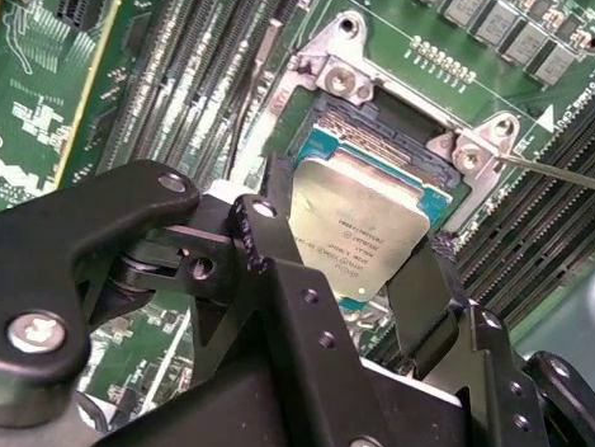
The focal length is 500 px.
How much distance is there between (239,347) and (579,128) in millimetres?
122

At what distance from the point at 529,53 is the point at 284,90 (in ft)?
0.228

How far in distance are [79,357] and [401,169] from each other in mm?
110

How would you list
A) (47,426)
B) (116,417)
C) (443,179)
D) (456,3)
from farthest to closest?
1. (116,417)
2. (443,179)
3. (456,3)
4. (47,426)

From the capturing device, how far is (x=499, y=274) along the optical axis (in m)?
0.177

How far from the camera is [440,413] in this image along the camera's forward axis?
3.35 inches

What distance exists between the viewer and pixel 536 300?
0.180 metres

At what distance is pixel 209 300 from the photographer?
0.358 feet

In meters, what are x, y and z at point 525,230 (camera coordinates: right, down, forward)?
(0.077, 0.002, 0.166)

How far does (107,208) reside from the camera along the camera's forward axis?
8.9cm

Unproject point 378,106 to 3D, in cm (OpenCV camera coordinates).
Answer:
(2.5, -3.5, 15.2)

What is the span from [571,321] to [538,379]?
0.082 m

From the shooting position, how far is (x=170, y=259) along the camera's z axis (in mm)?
104

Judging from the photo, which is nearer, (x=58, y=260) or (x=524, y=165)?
(x=58, y=260)

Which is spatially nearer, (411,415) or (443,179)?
(411,415)

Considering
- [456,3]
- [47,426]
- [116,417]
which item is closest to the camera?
[47,426]

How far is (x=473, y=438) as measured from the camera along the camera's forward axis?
0.266 ft

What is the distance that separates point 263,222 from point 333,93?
57 mm

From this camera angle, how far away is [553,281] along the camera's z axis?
176mm

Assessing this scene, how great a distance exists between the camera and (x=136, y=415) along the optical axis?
22.5cm

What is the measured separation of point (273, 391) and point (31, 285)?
3.6cm

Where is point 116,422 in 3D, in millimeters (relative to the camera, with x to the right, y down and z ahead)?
(-77, 85, 213)
